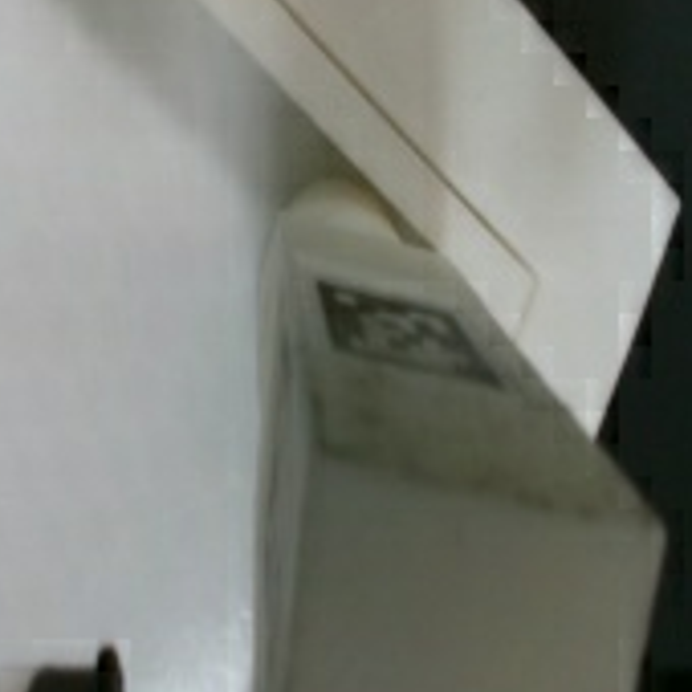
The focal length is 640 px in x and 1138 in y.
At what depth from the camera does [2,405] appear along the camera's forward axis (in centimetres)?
13.8

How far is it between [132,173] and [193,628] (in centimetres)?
6.1

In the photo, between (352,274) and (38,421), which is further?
(38,421)

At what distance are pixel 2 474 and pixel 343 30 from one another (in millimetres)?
93

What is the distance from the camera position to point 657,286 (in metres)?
0.15

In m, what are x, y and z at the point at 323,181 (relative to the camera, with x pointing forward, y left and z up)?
(0.138, 0.005, 0.020)

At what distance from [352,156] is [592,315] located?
0.05 meters

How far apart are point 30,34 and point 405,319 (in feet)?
0.29

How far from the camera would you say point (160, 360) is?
14.1cm

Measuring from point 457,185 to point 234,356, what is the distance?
55mm

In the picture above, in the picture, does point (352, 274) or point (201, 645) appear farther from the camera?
point (201, 645)

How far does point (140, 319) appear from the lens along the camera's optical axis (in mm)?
139

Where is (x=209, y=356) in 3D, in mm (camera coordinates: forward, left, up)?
(142, 30, -1)

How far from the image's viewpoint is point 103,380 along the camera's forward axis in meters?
0.14

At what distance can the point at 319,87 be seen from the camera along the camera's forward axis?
0.362ft

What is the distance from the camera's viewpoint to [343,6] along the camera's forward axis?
0.11 m

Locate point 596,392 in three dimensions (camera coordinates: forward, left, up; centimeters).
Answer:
(12.7, -4.9, -0.5)

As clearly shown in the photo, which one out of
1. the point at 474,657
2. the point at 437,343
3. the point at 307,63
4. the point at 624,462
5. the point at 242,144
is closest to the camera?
the point at 474,657

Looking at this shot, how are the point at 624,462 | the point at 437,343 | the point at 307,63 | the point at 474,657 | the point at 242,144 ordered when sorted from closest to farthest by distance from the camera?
the point at 474,657 → the point at 437,343 → the point at 307,63 → the point at 242,144 → the point at 624,462

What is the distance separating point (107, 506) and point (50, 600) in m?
0.02

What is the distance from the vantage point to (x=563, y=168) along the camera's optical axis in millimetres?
118

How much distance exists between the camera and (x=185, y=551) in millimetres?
148
